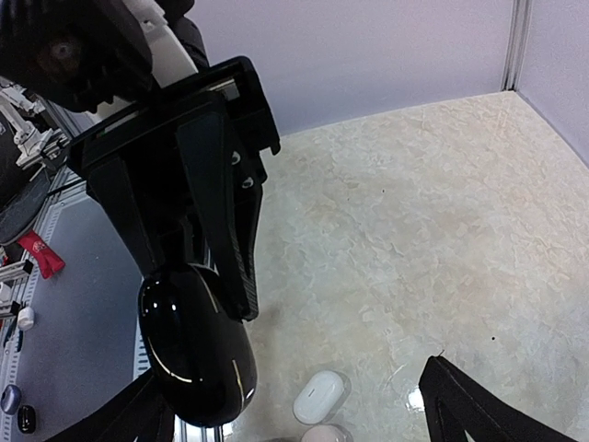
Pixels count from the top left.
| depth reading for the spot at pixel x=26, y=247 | 58 cm. |
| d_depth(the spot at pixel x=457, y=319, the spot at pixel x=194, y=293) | 25 cm. |
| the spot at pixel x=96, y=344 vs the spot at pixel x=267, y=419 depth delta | 10 cm. |
